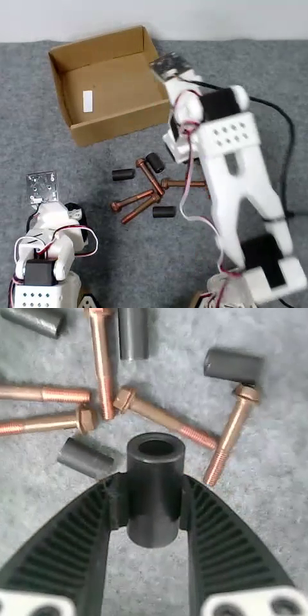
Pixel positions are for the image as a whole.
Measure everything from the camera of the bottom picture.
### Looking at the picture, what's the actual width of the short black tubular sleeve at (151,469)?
roughly 1.8 centimeters

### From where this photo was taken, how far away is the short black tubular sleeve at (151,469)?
11.6 centimeters, roughly.

